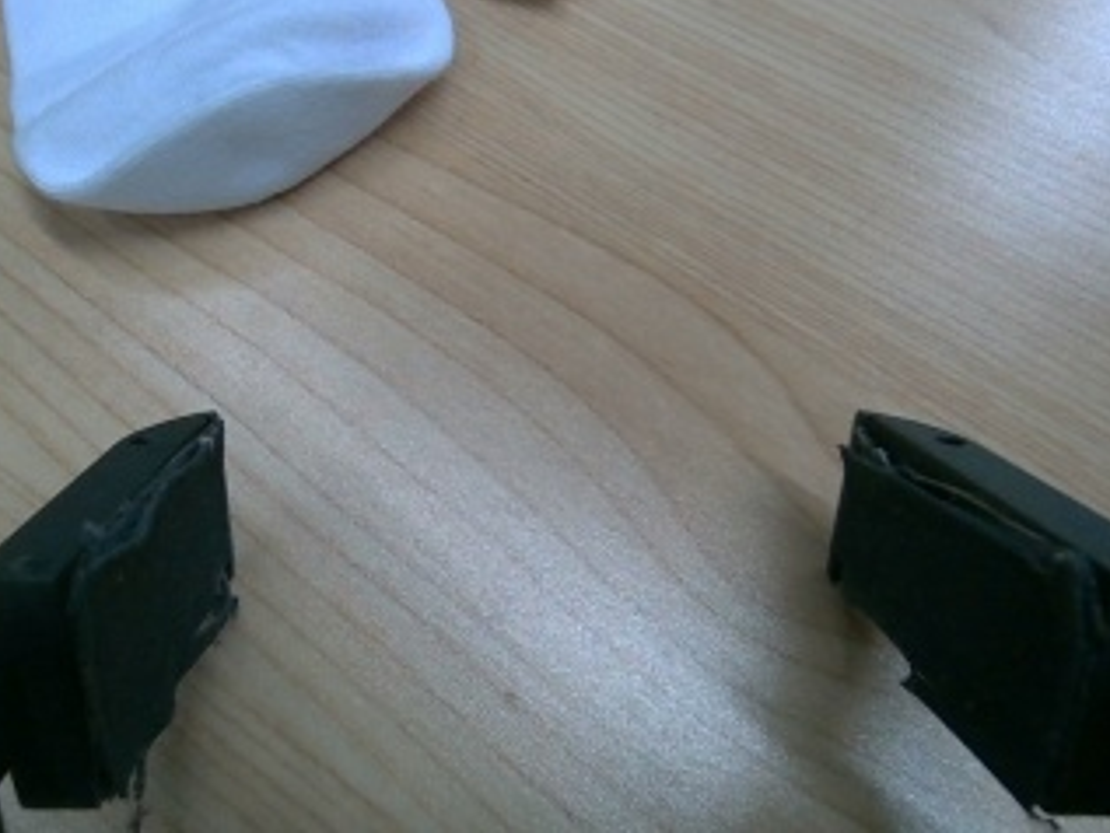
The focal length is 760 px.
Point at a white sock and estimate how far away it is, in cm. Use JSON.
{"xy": [194, 96], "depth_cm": 12.4}
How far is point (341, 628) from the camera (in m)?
0.100
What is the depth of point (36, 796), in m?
0.064
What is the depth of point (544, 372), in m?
0.117
